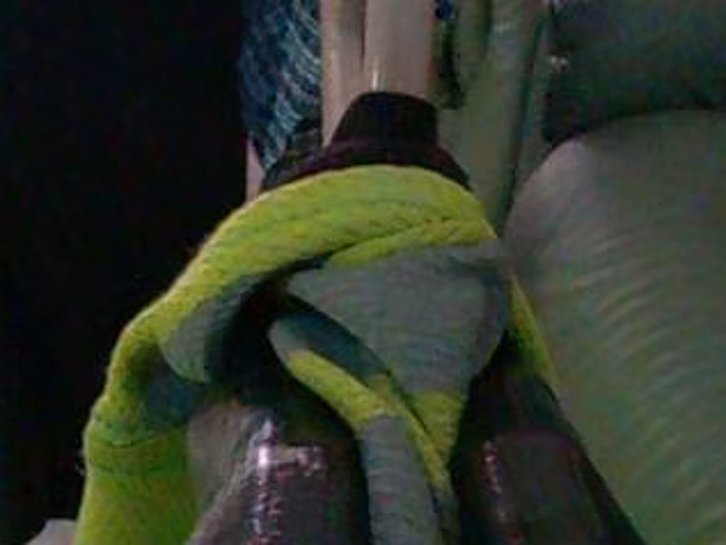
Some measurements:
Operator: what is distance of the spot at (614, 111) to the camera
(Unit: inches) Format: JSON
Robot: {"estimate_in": 34}
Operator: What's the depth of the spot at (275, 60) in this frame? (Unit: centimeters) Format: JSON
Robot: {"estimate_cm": 70}
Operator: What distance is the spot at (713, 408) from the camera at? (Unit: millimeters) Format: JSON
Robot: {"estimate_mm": 596}
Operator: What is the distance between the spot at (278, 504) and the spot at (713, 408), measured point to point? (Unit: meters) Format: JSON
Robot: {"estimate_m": 0.59}
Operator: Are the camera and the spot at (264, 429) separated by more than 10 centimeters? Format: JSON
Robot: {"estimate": false}
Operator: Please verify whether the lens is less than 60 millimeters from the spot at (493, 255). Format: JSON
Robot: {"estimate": false}
